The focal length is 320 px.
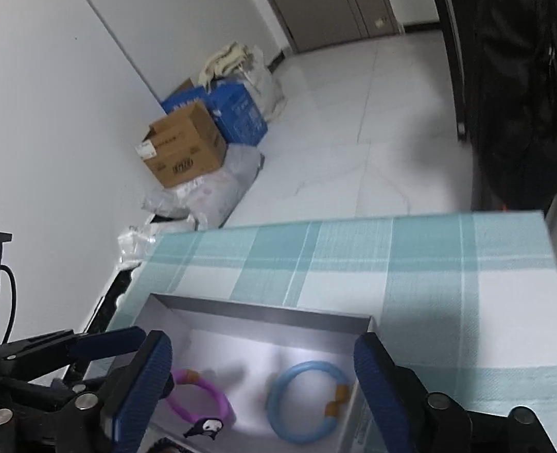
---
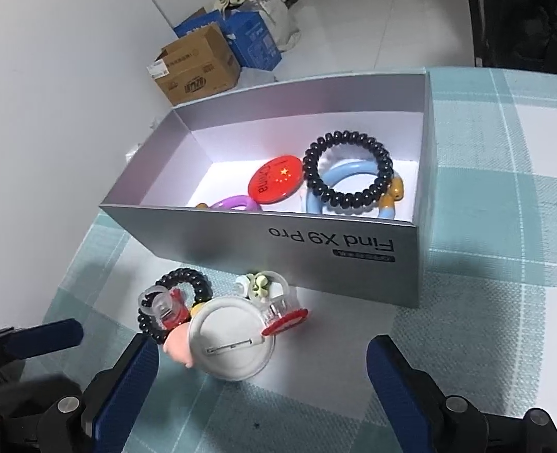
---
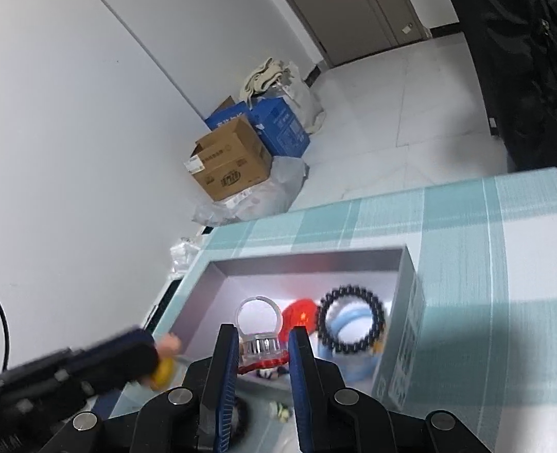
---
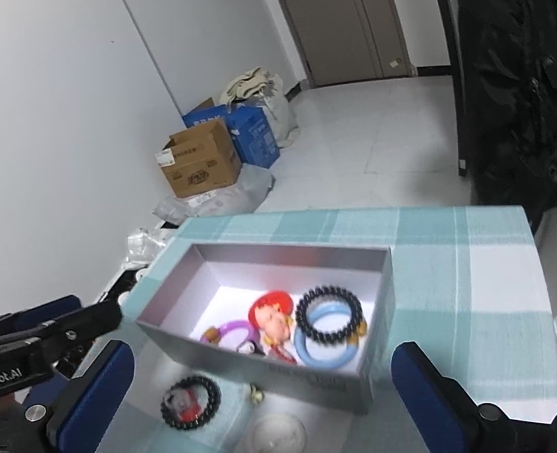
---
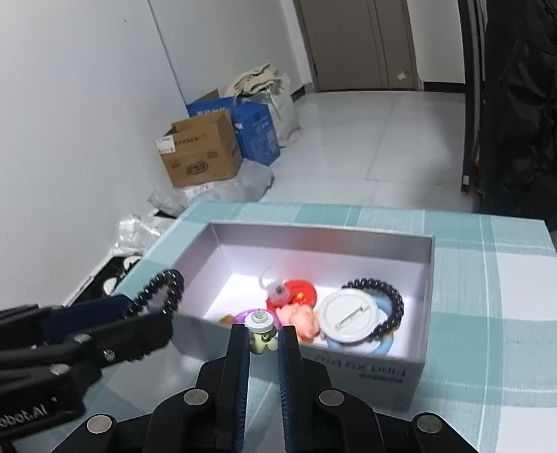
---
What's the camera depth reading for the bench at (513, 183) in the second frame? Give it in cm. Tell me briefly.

14.7 cm or so.

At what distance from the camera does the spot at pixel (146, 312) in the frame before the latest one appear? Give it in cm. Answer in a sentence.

The depth is 24.2 cm.

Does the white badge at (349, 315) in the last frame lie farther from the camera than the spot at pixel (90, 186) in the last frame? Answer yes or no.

no

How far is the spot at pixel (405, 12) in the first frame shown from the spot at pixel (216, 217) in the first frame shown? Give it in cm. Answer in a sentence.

It comes to 196.4 cm.

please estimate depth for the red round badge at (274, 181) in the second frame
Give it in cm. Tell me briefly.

Somewhere near 21.0 cm.

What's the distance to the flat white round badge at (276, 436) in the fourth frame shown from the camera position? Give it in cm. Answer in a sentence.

The camera is 18.4 cm from the flat white round badge at (276, 436) in the fourth frame shown.

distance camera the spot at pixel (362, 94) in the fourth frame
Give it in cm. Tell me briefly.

Roughly 202.2 cm.

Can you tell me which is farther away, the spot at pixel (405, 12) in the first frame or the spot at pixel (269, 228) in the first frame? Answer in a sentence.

That would be the spot at pixel (405, 12) in the first frame.

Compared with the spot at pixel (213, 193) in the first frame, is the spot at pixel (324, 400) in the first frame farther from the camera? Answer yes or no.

no

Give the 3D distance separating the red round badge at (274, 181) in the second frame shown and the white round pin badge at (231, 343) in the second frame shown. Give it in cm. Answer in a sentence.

They're about 10.9 cm apart.

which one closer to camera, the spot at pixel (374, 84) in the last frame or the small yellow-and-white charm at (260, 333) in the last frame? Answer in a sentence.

The small yellow-and-white charm at (260, 333) in the last frame is nearer.

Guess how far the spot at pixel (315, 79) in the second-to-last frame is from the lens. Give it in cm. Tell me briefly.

Depth: 241.8 cm.

